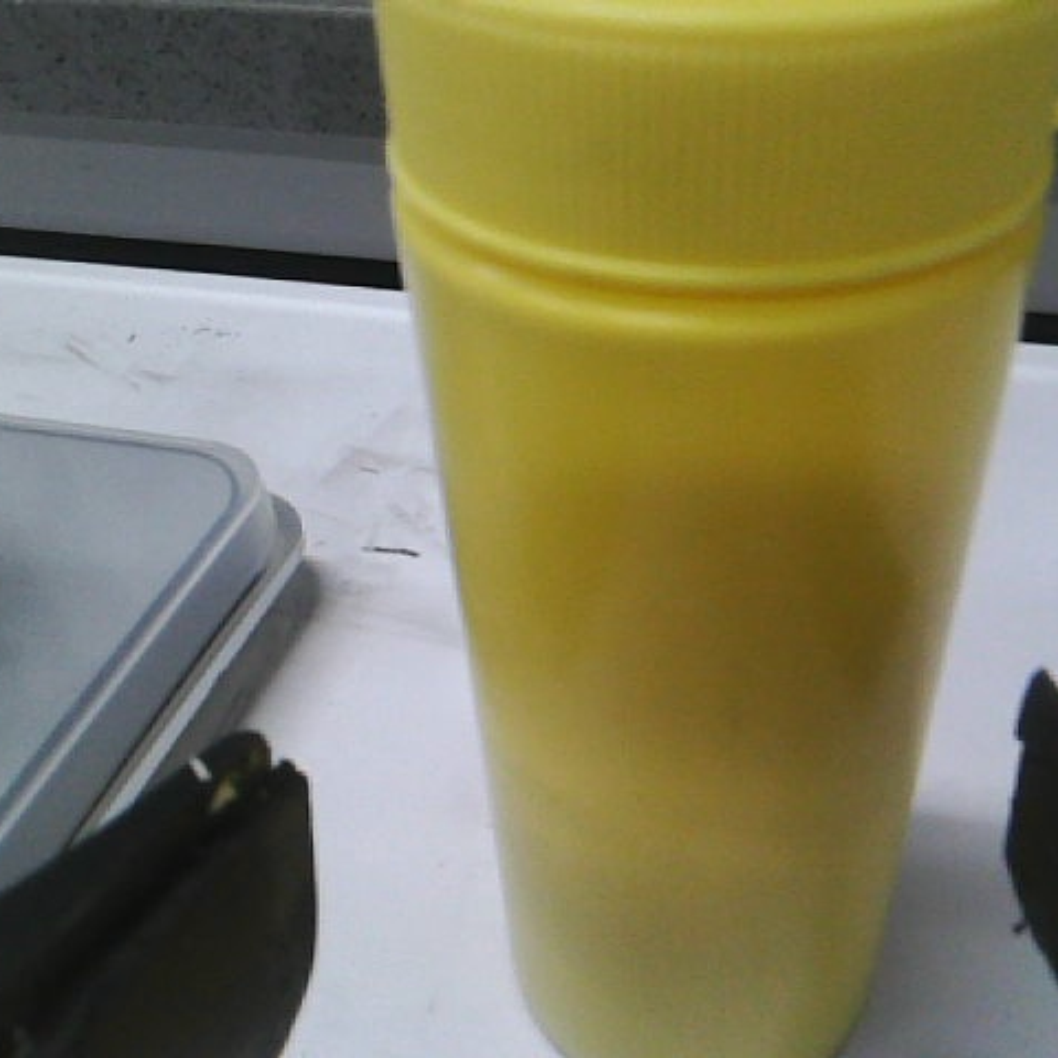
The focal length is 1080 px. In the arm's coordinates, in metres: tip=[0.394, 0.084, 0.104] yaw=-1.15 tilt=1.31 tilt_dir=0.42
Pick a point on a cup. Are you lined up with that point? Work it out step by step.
Cup: at (717, 241)
Going straight down, the gripper lands at: (658, 801)
Offset right in the picture ≈ 0.005 m
Offset up in the picture ≈ 0.003 m
Picture right, in the arm's axes = (cos(yaw), sin(yaw)) = (cos(-1.15), sin(-1.15)) = (0.408, -0.913)
Picture up, in the arm's axes = (-sin(yaw), cos(yaw)) = (0.913, 0.408)
Move = offset right · picture right + offset up · picture up = 0.005 · (0.408, -0.913) + 0.003 · (0.913, 0.408) = (0.005, -0.003) m
New position = tip + move = (0.394, 0.084) + (0.005, -0.003) = (0.399, 0.081) m
Length of the move = √(0.005² + (-0.003)²) = 0.006 m
Lined up (within 0.02 m)? 0.006 < 0.02, so yes
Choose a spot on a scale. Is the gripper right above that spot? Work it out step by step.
Scale: at (120, 585)
Going straight down, the gripper lands at: (658, 801)
Offset right in the picture ≈ -0.104 m
Offset up in the picture ≈ 0.088 m
Picture right, in the arm's axes = (cos(yaw), sin(yaw)) = (cos(-1.15), sin(-1.15)) = (0.408, -0.913)
Picture up, in the arm's axes = (-sin(yaw), cos(yaw)) = (0.913, 0.408)
Move = offset right · picture right + offset up · picture up = -0.104 · (0.408, -0.913) + 0.088 · (0.913, 0.408) = (0.038, 0.131) m
New position = tip + move = (0.394, 0.084) + (0.038, 0.131) = (0.432, 0.215) m
Length of the move = √(0.038² + 0.131²) = 0.136 m
Lined up (within 0.02 m)? 0.136 ≥ 0.02, so no
